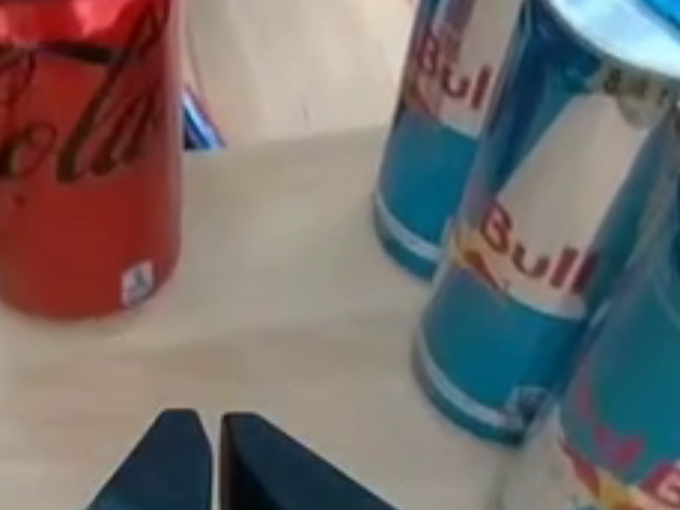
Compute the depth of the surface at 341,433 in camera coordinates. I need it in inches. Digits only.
11.0
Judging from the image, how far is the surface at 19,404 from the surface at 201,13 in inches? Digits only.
15.4
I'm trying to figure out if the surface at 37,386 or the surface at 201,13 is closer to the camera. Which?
surface at 37,386
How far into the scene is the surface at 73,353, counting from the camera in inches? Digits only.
11.1
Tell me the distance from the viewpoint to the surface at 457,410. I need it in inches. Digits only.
10.8
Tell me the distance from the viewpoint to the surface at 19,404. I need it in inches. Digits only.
10.5
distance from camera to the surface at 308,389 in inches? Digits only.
11.2
